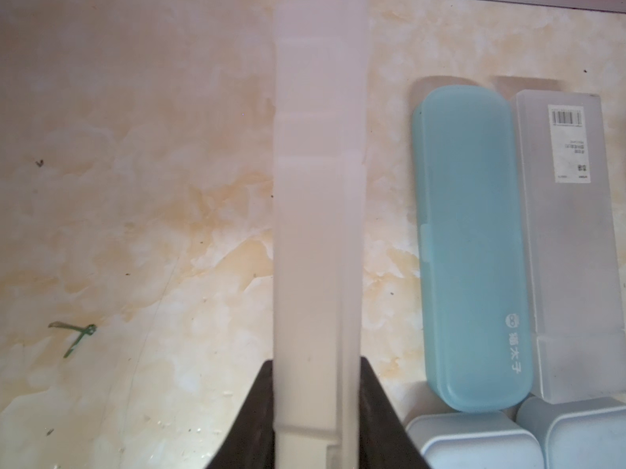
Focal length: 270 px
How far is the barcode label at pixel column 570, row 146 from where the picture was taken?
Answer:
Approx. 0.199 m
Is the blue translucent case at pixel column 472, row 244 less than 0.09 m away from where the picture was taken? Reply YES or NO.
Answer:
NO
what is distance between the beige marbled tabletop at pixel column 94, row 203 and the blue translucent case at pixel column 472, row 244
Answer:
Approx. 0.255 m
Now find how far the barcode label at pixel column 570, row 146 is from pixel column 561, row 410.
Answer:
Approx. 0.176 m
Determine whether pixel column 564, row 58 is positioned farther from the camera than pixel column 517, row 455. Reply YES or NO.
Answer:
YES
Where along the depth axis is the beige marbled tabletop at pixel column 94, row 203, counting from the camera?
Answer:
Approx. 0.169 m
